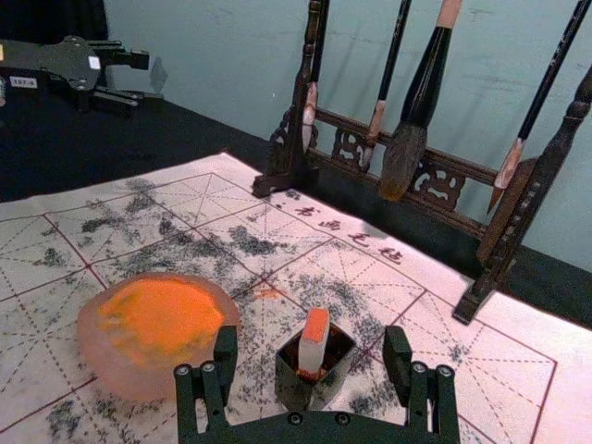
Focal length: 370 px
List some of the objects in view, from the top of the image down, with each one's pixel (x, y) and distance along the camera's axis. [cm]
- calligraphy brush: [311, 104], 37.9 cm
- calligraphy brush: [407, 145], 29.8 cm
- calligraphy brush: [508, 168], 26.4 cm
- dark wooden brush stand: [437, 183], 31.9 cm
- orange-tipped white block: [312, 344], 15.9 cm
- white calligraphy practice mat: [524, 375], 24.4 cm

